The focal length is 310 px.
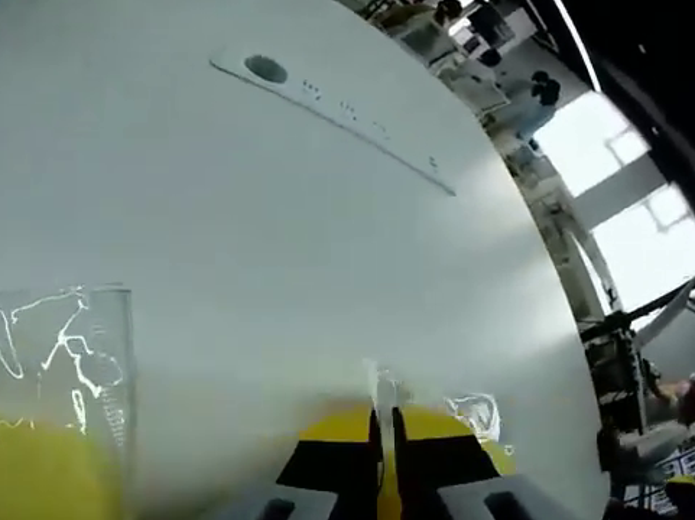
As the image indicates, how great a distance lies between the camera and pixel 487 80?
7.224ft

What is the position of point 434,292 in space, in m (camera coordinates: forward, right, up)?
(0.214, 0.062, -0.023)

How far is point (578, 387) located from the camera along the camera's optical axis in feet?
1.221

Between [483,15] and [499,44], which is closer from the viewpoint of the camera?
[483,15]

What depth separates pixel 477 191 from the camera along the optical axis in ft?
1.362

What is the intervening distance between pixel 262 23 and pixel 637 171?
548.6 cm

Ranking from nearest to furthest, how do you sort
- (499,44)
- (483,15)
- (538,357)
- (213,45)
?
(213,45) → (538,357) → (483,15) → (499,44)

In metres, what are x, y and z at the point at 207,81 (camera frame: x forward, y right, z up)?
(0.166, -0.098, 0.119)

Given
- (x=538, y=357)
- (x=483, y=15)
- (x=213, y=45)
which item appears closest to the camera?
(x=213, y=45)

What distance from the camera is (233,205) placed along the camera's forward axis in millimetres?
141

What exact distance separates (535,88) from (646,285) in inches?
125.42

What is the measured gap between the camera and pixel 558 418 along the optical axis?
268 mm

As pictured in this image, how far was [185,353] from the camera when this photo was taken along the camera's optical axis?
3.83 inches

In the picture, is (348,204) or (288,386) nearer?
(288,386)

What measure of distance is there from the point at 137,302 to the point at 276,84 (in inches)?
7.73

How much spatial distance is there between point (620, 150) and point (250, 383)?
18.811ft

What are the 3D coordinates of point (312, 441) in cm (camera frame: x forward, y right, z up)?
(7.7, -1.1, -5.2)

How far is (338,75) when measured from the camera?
0.299 m

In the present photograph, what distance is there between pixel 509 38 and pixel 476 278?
12.174 ft

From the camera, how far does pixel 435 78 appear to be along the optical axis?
76.6 cm

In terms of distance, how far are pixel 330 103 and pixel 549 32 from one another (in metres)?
6.824

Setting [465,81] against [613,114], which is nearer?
[465,81]

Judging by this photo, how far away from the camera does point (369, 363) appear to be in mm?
148
